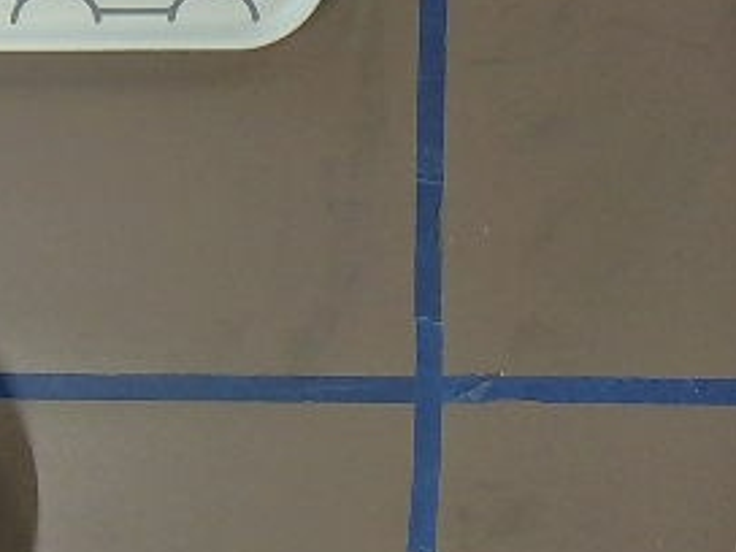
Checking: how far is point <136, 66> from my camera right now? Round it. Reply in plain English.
Point <136, 66> lies at roughly 45 cm from the camera.
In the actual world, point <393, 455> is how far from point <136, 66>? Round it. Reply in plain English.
The 3D distance between point <393, 455> and point <136, 66> comes to 17 cm.
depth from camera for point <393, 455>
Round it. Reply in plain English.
From the lens, point <393, 455> is about 47 cm away.
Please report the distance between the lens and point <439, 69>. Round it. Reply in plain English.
From the lens, point <439, 69> is about 46 cm away.
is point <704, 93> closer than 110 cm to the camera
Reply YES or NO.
YES
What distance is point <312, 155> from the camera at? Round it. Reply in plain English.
In camera coordinates, point <312, 155> has a depth of 46 cm.
